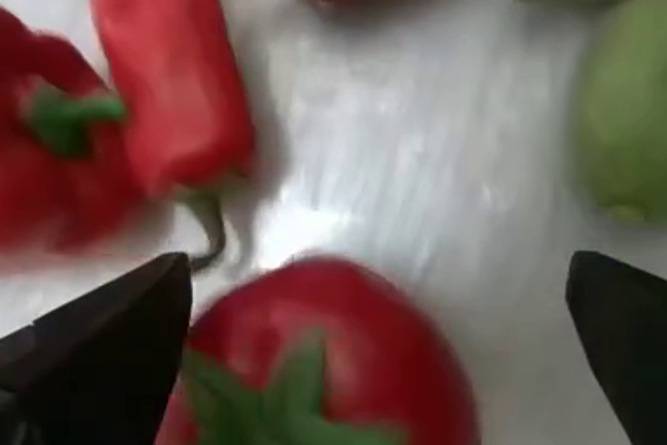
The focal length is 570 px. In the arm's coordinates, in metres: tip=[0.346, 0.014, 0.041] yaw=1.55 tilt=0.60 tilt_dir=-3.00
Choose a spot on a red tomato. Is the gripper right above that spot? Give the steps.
Red tomato: at (312, 386)
Going straight down, the gripper lands at: (380, 282)
Offset right in the picture ≈ -0.012 m
Offset up in the picture ≈ -0.018 m
Picture right, in the arm's axes = (cos(yaw), sin(yaw)) = (cos(1.55), sin(1.55)) = (0.021, 1.000)
Picture up, in the arm's axes = (-sin(yaw), cos(yaw)) = (-1.000, 0.021)
Move = offset right × picture right + offset up × picture up = -0.012 × (0.021, 1.000) + (-0.018) × (-1.000, 0.021) = (0.018, -0.012) m
Goal = tip + move = (0.346, 0.014) + (0.018, -0.012) = (0.364, 0.002) m
Length of the move = √(0.018² + (-0.012)²) = 0.022 m
Lined up (within 0.02 m)? 0.022 ≥ 0.02, so no
